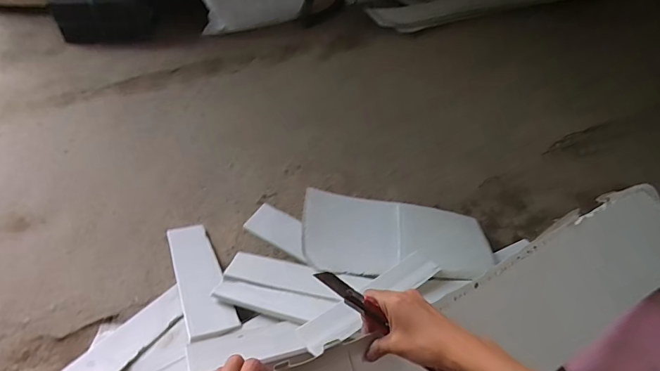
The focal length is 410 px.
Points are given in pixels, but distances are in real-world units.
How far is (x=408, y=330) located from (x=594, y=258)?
578 millimetres

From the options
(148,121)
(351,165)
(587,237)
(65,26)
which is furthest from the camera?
(65,26)

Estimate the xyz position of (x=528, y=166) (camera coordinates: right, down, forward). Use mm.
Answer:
(513, -48, 1048)

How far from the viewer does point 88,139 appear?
1.05m

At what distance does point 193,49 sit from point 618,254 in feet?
4.76

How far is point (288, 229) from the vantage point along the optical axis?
0.84 metres

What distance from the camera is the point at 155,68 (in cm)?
140.2

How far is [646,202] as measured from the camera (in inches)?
29.89

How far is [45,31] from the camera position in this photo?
60.16 inches

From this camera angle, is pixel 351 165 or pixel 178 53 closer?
pixel 351 165

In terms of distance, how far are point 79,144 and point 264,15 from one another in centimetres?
93.6

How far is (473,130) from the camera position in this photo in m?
1.12

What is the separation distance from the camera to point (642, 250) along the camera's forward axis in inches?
30.58

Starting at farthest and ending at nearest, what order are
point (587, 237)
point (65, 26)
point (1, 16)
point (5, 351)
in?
point (1, 16) > point (65, 26) > point (587, 237) > point (5, 351)

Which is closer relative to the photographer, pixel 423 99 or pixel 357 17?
pixel 423 99

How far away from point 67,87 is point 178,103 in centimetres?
36.5

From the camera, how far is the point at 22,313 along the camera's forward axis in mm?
680

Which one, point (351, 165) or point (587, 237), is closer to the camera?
point (587, 237)

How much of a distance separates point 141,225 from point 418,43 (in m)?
1.08

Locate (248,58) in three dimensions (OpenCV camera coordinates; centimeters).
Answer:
(-29.3, -45.8, 146.4)

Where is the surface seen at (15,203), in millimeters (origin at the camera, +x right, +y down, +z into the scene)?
(-678, 39, 877)

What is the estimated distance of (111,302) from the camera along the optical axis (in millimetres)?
712

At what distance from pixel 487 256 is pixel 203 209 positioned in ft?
1.97
